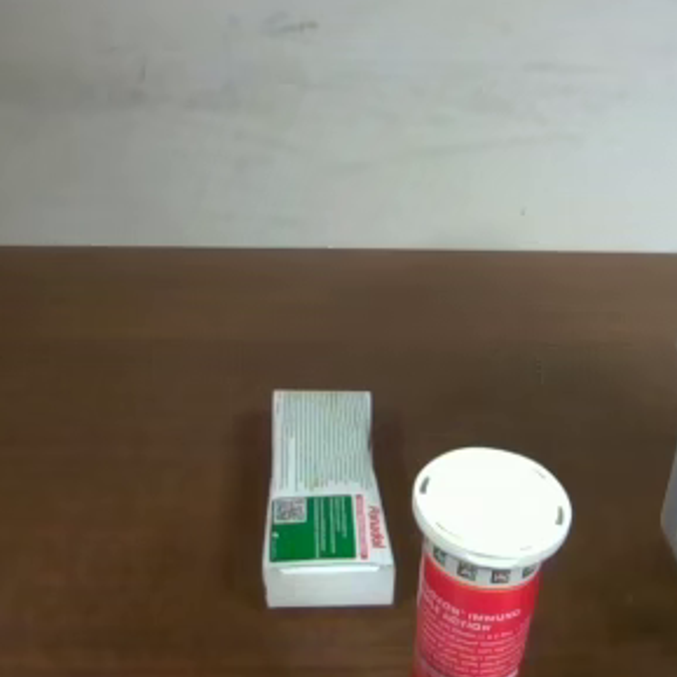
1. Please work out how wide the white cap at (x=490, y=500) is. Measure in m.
0.033 meters
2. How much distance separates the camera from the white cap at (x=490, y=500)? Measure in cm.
16.3 centimeters
